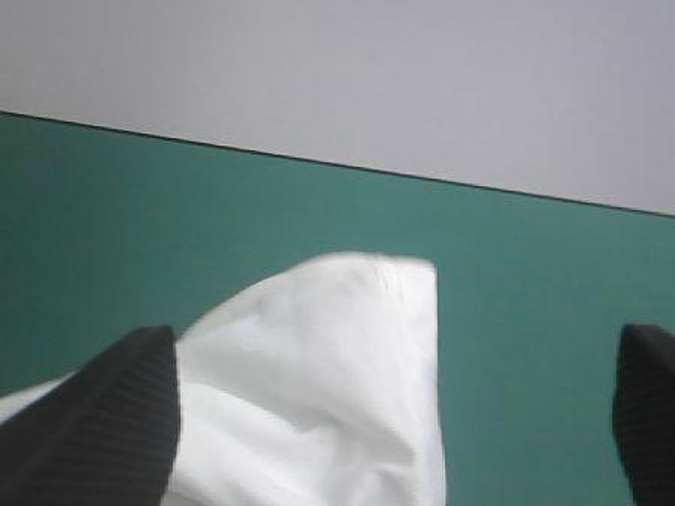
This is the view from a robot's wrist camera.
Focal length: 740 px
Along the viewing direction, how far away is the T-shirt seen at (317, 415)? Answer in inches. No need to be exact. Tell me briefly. It's about 11 inches away.
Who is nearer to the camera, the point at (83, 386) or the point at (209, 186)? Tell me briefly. The point at (83, 386), it seems.
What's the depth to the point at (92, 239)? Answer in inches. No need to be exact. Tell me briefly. Around 14 inches.
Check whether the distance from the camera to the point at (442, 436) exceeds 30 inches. No
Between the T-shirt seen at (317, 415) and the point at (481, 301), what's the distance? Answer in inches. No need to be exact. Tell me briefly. Straight line: 5 inches.
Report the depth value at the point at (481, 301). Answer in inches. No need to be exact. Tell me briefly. The depth is 14 inches.
